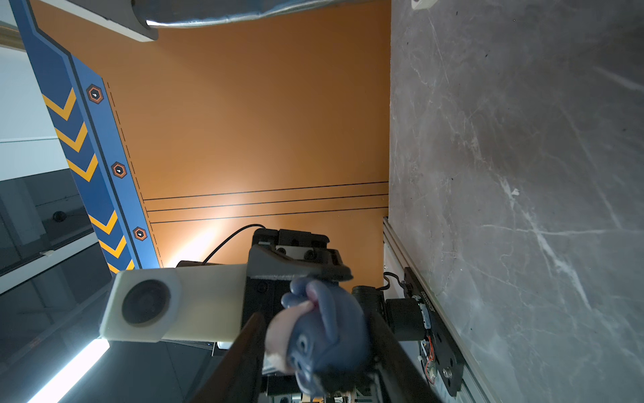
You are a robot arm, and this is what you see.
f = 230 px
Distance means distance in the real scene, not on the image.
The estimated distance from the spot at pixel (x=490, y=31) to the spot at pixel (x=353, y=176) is 0.449 metres.
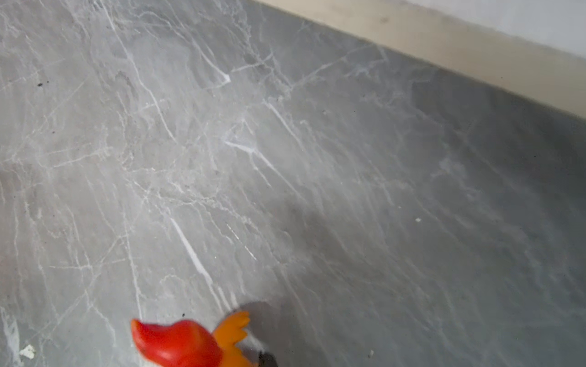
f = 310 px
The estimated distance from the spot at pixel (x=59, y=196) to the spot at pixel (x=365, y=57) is 0.157 metres.
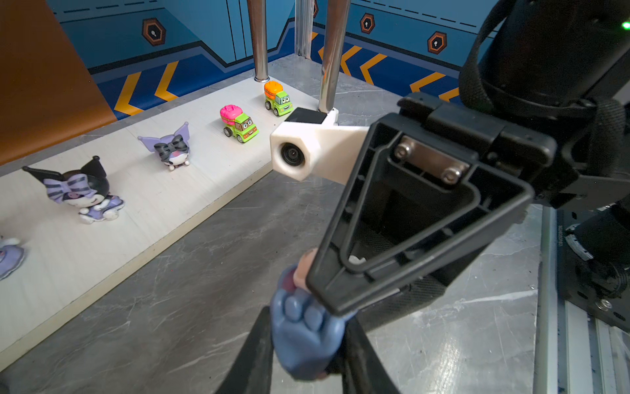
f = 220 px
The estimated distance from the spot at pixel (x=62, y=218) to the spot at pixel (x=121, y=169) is 0.071 metres.
